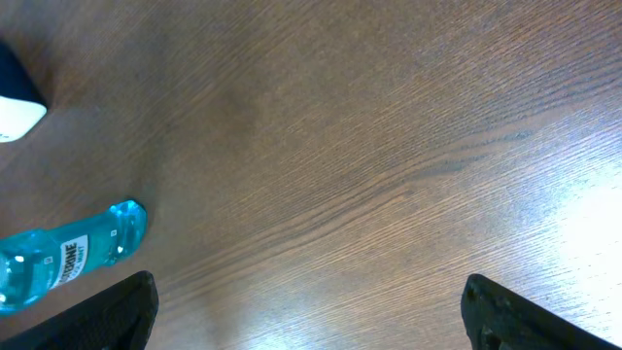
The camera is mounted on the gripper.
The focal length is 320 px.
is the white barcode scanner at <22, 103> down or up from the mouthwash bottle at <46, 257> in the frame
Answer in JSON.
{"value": "up"}
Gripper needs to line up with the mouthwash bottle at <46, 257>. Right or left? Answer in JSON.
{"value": "left"}
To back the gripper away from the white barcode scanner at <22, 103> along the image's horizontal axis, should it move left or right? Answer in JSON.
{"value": "right"}
